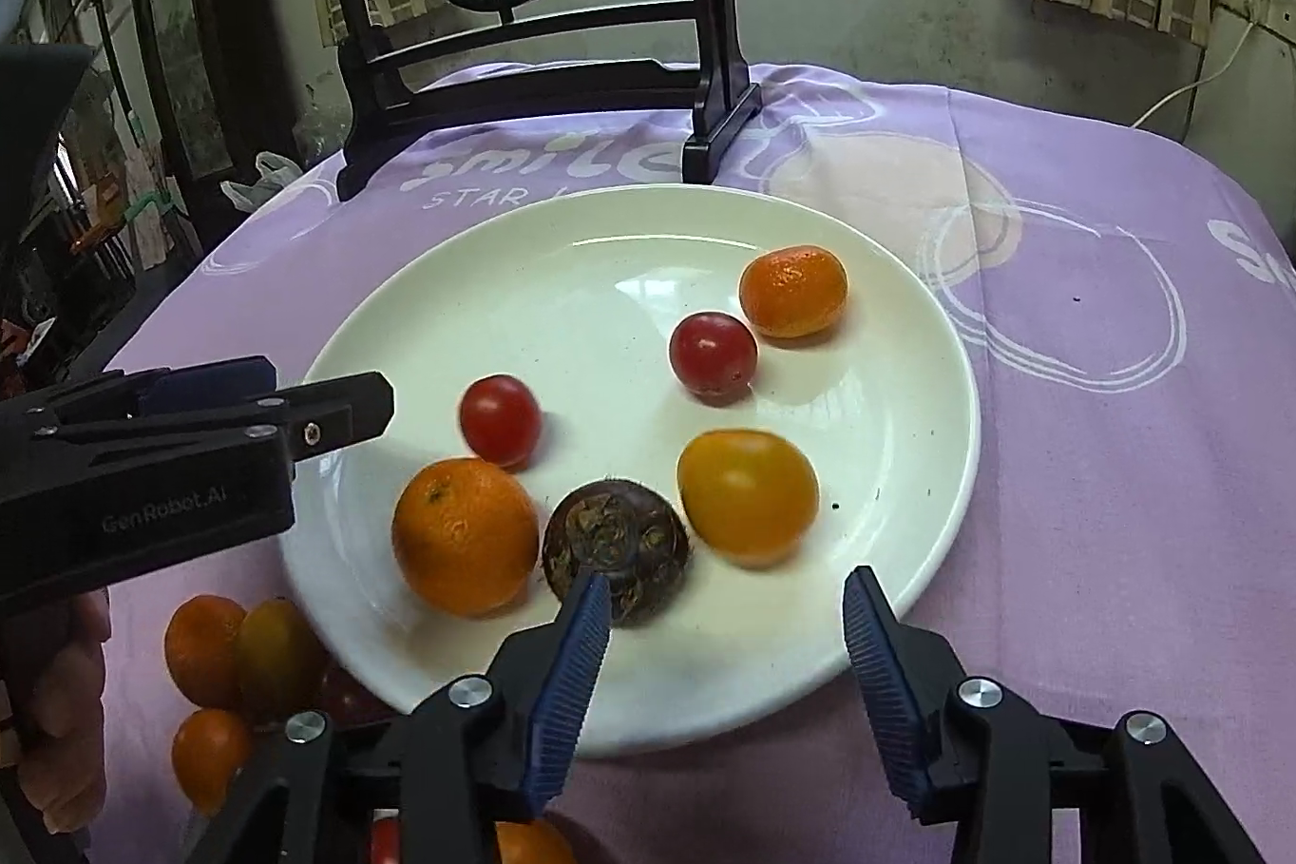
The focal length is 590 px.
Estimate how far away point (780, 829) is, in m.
0.125
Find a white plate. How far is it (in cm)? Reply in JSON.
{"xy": [569, 293], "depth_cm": 26.0}
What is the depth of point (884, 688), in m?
0.086
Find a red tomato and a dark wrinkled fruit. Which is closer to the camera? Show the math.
Red tomato: pixel (500, 413), depth ≈ 18.3 cm
Dark wrinkled fruit: pixel (621, 529), depth ≈ 15.6 cm
Comparison: 15.6 < 18.3
Closer: dark wrinkled fruit
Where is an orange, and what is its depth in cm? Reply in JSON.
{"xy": [464, 521], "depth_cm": 14.2}
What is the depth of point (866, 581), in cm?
10.8
